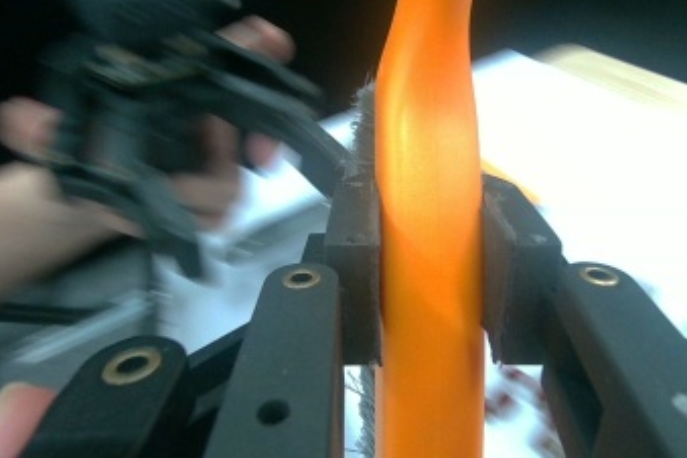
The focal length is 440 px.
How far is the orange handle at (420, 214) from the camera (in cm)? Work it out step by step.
Physical size ≈ 1.9 cm
Endpoints: (382, 215), (479, 214)
Apparent size = sqrt((479 - 382)^2 + (215 - 214)^2) = 97 px
Depth = focal length * physical size / apparent size = 440 * 1.9 / 97 = 8.6 cm
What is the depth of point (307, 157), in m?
0.189
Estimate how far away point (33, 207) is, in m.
0.294
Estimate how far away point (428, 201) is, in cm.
8.5
